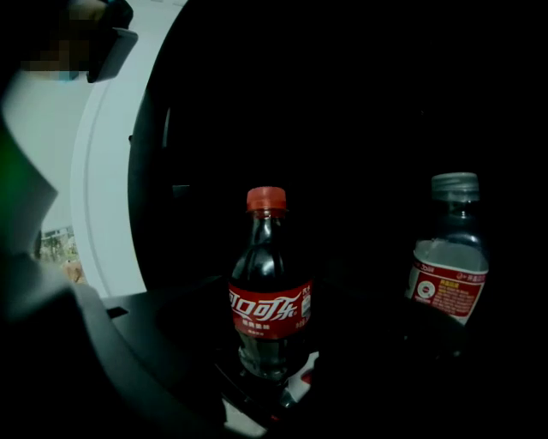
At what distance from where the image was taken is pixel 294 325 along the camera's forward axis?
0.064 m

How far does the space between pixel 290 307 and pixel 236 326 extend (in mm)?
41

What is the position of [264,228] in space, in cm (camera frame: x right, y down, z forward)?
(-0.5, 0.8, 8.0)

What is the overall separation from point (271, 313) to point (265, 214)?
0.059m

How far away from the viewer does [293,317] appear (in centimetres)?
6.4

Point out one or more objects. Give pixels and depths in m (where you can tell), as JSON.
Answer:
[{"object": "cola bottle", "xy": [267, 296], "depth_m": 0.062}, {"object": "clear water bottle", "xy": [451, 258]}]

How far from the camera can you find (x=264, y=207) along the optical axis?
8.3 cm

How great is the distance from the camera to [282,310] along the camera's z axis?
6.3 centimetres

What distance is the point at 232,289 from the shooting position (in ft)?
0.231

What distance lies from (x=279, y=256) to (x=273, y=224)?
0.071ft

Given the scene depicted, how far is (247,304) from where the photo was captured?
0.064 meters

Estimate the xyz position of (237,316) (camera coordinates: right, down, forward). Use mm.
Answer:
(-22, 63, 68)

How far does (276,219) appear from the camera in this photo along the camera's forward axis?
0.085 m

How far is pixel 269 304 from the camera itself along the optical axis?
62mm
